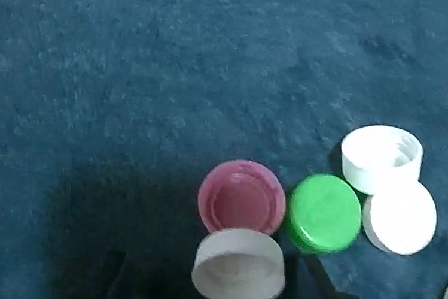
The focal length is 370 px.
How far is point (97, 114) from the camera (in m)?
0.146
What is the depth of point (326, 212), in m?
0.127
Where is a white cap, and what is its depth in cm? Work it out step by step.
Pixel: (238, 268)
Edges: (193, 267), (284, 267)
Span in pixels = 284 - 193 = 91 px
Actual span ≈ 3.0 cm
Distance from the camera = focal length * actual span / span in pixels = 370 * 3.0 / 91 = 12.2 cm
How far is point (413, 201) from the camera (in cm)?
12.7
